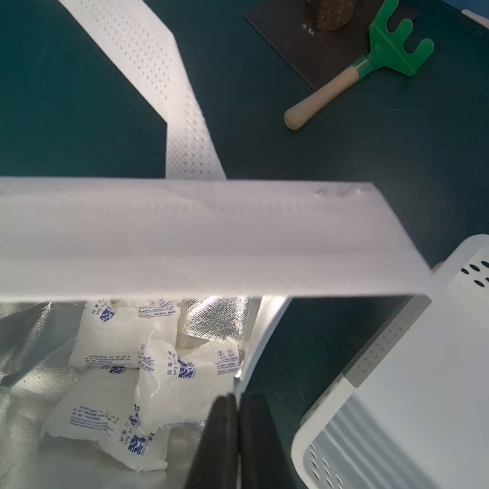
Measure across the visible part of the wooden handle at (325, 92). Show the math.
True size ≈ 9.8 cm
Edge pixels: (286, 125), (356, 68)
Apparent size = √((356 - 286)² + (125 - 68)²) = 90 px
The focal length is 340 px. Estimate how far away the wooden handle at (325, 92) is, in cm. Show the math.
Depth = focal length × true size / apparent size = 340 × 9.8 / 90 = 37.0 cm
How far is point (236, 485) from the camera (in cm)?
6.7
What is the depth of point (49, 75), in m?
0.43
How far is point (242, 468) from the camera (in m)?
0.07
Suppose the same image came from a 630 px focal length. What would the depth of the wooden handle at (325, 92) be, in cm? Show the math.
Depth = focal length × true size / apparent size = 630 × 9.8 / 90 = 68.6 cm
